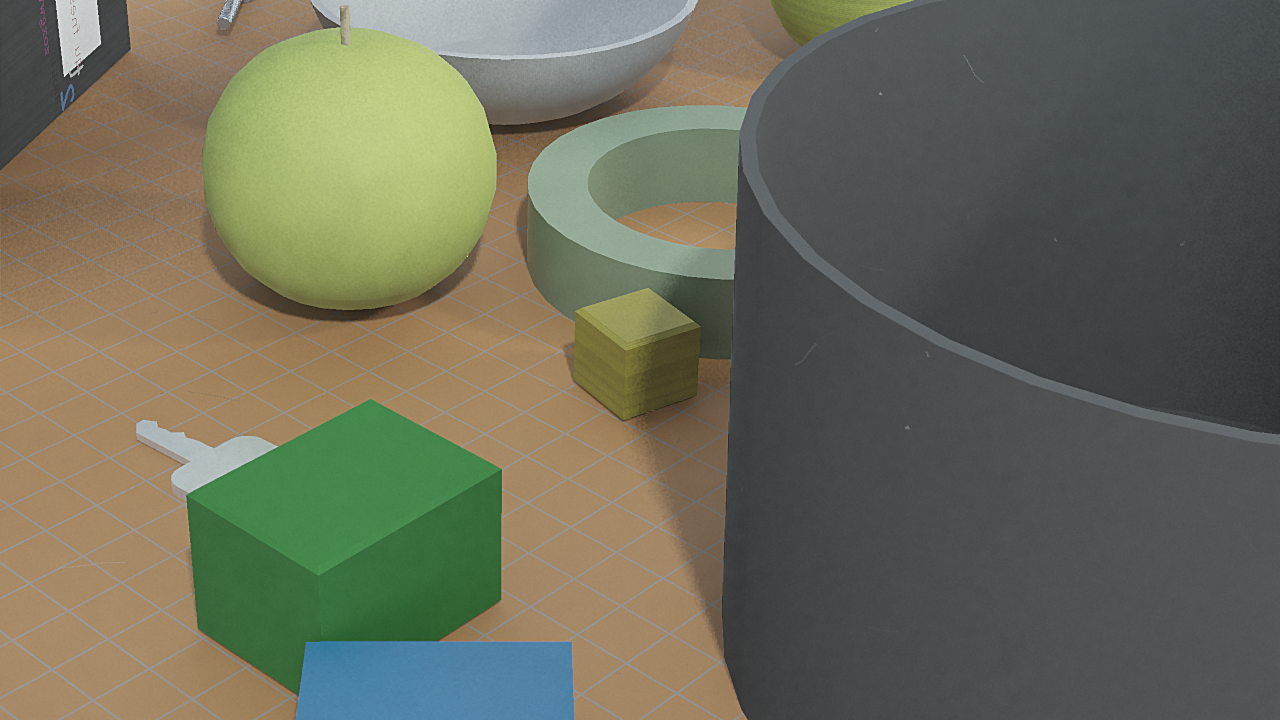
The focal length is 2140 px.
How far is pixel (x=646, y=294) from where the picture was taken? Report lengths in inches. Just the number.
21.5
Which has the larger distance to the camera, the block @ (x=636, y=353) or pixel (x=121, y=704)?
block @ (x=636, y=353)
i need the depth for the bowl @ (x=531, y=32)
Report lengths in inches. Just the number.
29.0
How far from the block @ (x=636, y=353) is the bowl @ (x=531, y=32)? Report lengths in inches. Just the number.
9.5
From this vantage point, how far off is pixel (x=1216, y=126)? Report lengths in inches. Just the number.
19.9
